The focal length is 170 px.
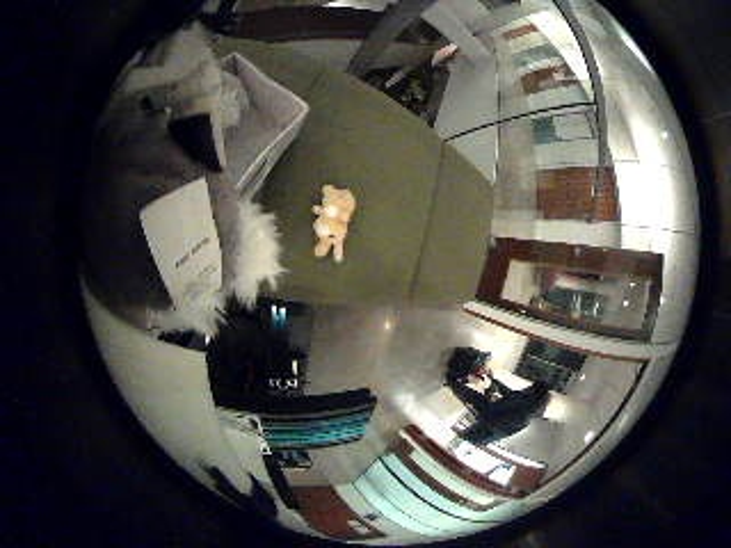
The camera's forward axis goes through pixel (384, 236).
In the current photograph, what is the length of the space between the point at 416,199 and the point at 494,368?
13.118ft

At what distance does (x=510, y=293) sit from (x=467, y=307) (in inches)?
20.48

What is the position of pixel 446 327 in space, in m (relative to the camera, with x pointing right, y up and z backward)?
(0.617, -0.970, -1.565)

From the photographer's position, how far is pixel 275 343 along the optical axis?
0.399 metres

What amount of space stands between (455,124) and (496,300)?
124.74 inches

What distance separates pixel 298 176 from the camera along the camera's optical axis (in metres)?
0.403

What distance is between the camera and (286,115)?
0.969 feet

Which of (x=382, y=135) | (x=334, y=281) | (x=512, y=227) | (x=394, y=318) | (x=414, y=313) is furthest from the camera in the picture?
(x=512, y=227)

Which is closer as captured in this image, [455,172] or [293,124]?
[293,124]

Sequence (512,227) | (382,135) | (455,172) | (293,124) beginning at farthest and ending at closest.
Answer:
(512,227)
(455,172)
(382,135)
(293,124)

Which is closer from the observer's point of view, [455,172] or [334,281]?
[334,281]

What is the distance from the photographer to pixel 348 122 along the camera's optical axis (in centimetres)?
45.6

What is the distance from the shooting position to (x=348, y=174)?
47.5 cm

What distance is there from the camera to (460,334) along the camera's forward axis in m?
1.729

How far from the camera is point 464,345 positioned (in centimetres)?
183.7

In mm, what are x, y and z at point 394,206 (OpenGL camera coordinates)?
(25, 91, -569)

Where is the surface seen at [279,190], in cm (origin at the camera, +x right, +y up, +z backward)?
(-27.2, 10.9, -38.3)

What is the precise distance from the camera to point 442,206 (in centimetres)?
69.8

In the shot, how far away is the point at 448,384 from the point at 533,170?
116.03 inches

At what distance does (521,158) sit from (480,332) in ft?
8.076

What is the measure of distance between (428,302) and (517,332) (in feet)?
4.145

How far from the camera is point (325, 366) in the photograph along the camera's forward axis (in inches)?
36.37

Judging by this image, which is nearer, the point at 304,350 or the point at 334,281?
the point at 334,281
